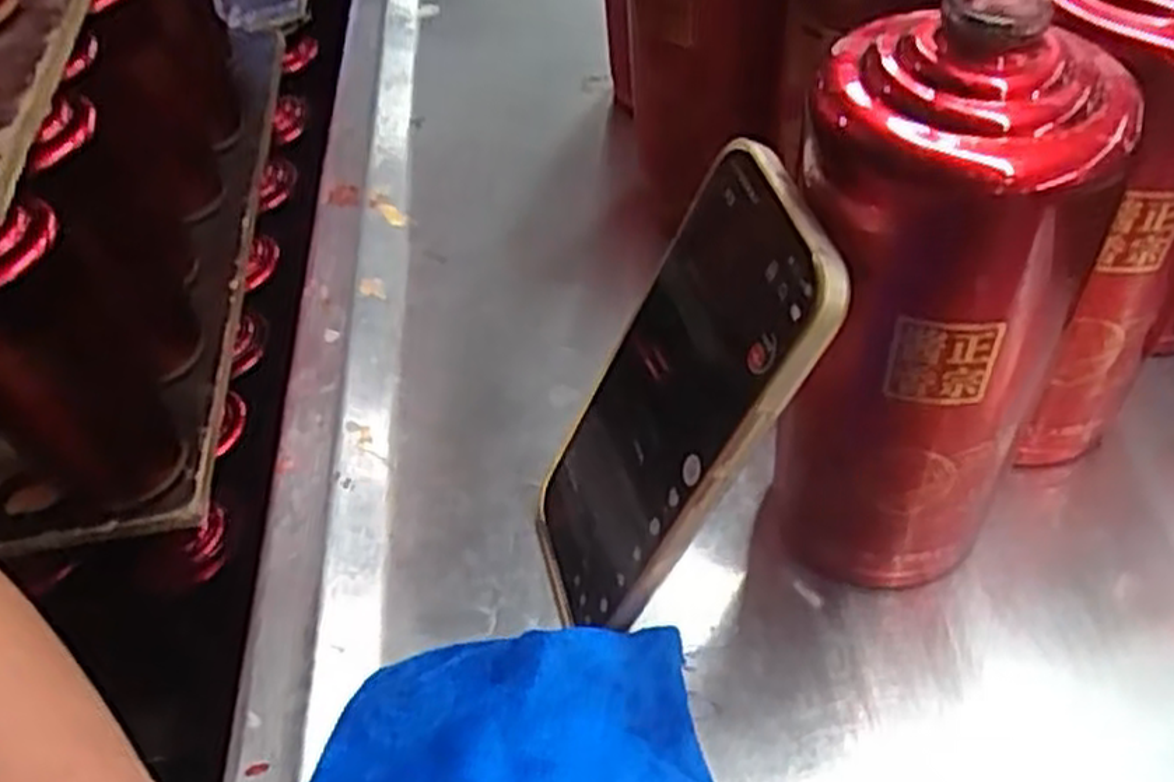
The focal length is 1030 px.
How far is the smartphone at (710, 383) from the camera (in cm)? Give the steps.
Opposite edges: (792, 183), (561, 623)
Physical span across the view ≈ 15.5 cm
Span in the image = √((792 - 561)² + (623 - 183)²) = 497 px
Depth = focal length × physical span / span in the image = 1030 × 15.5 / 497 = 32.1 cm
